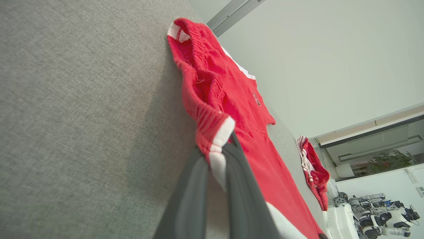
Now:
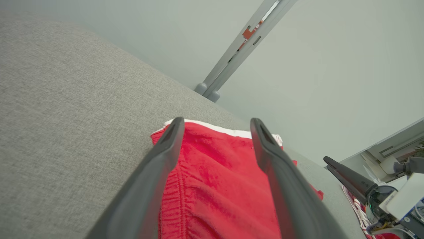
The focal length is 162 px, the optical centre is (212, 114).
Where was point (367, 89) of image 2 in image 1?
[340, 75]
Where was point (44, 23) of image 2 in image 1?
out of view
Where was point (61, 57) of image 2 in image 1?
out of view
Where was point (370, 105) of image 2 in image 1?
[339, 92]
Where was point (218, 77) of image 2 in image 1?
[218, 27]
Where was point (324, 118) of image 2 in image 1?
[298, 94]
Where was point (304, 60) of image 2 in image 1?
[295, 32]
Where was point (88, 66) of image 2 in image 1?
out of view
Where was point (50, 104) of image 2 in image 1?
out of view
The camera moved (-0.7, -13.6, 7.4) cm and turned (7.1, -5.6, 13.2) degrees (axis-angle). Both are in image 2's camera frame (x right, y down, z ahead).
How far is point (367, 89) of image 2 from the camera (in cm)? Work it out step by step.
Same point in image 1: (340, 75)
Lens distortion: too large to triangulate
Estimated depth ≈ 65.8 cm
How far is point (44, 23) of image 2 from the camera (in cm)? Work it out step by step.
Same point in image 1: out of view, so can't triangulate
Estimated depth ≈ 20.9 cm
